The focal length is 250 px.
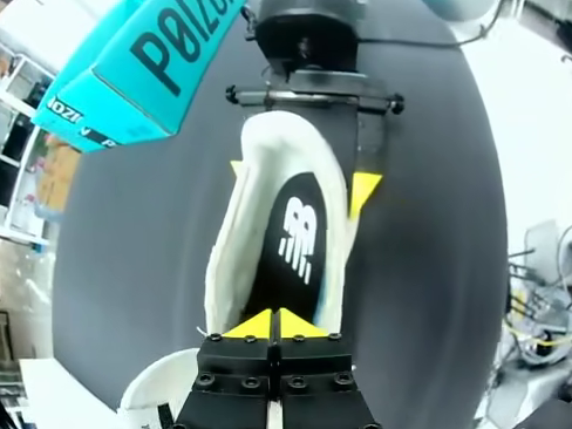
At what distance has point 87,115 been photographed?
23.9cm

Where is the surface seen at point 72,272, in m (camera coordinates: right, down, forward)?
(-0.380, 0.102, 0.309)

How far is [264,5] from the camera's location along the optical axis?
4.58 inches

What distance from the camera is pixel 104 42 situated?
0.164 meters

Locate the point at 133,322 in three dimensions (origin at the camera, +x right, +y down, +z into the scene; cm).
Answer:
(-19.2, 13.6, 24.7)

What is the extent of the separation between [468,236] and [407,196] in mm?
70

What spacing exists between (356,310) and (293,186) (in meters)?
0.114

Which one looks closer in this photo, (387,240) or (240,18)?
(387,240)

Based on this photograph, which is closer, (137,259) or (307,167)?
(307,167)

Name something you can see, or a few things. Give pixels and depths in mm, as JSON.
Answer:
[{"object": "shoebox", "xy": [154, 47], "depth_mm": 224}, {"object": "black insole", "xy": [299, 244], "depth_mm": 175}]

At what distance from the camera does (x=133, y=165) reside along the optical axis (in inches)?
12.41

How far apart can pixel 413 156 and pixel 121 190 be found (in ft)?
1.248

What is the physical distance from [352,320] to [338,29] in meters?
0.213

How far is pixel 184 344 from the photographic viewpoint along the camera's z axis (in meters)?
0.222

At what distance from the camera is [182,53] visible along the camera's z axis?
272 mm

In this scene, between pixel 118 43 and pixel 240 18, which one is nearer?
pixel 118 43

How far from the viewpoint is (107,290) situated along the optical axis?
0.272 m

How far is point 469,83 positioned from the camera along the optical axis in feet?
0.695
